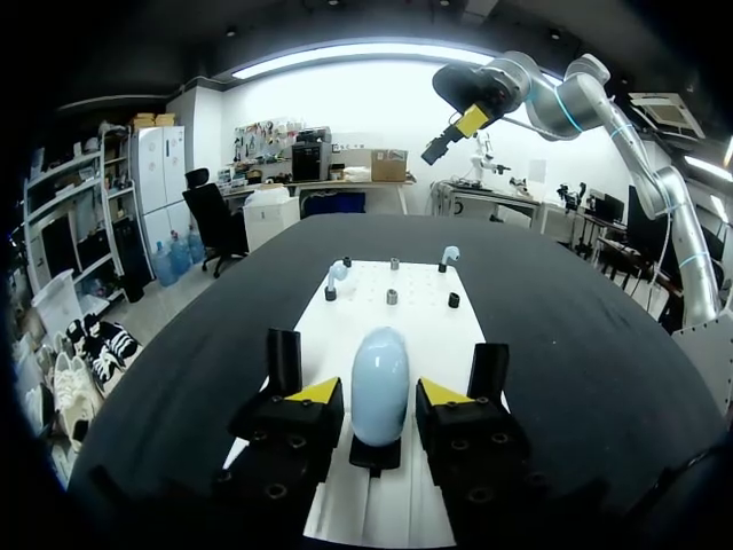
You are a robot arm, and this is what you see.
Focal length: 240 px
the spot at pixel (x=562, y=444) vs the spot at pixel (x=251, y=173) farther: spot at pixel (x=251, y=173)
the spot at pixel (x=308, y=181) vs the spot at pixel (x=530, y=424) closest: spot at pixel (x=530, y=424)
the spot at pixel (x=554, y=336)-the spot at pixel (x=344, y=198) closer to camera: spot at pixel (x=554, y=336)
depth of the spot at pixel (x=411, y=178) (m): 2.52
